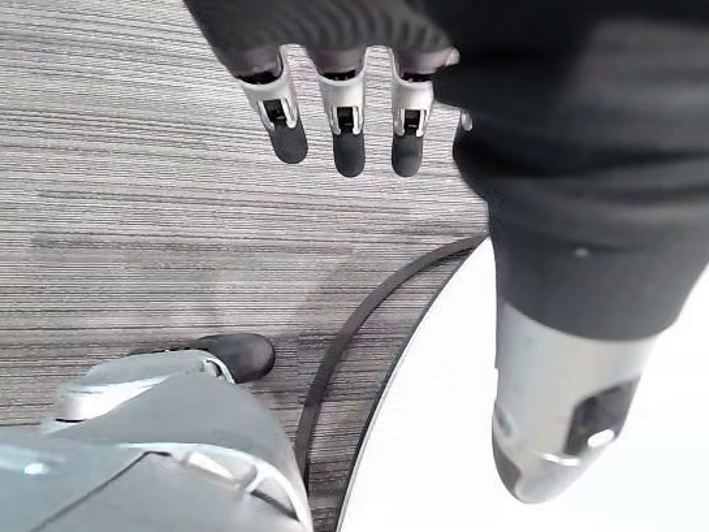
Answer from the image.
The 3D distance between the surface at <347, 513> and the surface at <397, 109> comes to 204 mm.
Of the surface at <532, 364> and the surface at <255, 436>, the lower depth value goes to the surface at <532, 364>.
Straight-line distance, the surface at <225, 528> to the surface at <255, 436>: 60 mm.
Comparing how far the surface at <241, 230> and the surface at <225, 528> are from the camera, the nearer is the surface at <225, 528>.
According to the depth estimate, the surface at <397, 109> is 168 mm from the camera.
